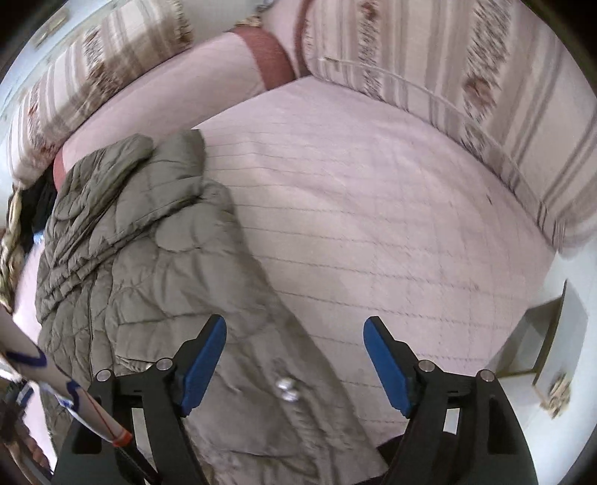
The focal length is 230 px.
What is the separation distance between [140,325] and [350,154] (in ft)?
1.155

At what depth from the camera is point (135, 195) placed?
268 mm

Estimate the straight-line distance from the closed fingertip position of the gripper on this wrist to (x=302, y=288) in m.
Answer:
0.090

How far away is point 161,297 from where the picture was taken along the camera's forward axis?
0.221 meters

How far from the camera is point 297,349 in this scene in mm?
159

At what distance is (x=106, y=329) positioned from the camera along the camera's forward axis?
8.45 inches

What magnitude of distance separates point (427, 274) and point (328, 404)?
6.33 inches

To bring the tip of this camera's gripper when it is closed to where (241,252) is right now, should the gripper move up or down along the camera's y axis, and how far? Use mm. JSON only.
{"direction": "up", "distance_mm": 40}

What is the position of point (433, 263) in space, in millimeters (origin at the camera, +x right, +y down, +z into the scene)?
(147, 8, 212)

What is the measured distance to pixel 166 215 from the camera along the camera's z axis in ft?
0.901

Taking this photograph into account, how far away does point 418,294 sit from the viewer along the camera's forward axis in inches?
7.95

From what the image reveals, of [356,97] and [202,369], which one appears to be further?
[356,97]

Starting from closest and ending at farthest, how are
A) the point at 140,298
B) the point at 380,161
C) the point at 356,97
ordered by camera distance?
the point at 140,298 → the point at 380,161 → the point at 356,97

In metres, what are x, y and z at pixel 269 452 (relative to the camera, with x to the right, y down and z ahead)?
(-0.020, 0.151, 0.127)

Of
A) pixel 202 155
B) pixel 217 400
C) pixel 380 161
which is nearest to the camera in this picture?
pixel 217 400

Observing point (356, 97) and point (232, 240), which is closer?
point (232, 240)

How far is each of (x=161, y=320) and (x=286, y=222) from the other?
0.177 metres

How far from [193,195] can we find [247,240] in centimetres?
10.3

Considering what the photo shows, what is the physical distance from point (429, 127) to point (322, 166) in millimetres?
236

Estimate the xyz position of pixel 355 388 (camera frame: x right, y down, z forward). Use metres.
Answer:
(0.051, 0.114, 0.168)

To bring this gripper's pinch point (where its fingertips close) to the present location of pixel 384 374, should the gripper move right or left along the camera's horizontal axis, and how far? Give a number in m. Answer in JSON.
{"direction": "right", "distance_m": 0.035}

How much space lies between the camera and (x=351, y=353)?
0.183 meters

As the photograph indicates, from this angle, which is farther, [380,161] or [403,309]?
[380,161]

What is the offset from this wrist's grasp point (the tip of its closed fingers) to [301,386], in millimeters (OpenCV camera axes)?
(4, 59, 19)

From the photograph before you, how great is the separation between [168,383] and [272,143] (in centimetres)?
36.7

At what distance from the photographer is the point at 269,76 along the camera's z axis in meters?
0.505

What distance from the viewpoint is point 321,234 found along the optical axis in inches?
9.60
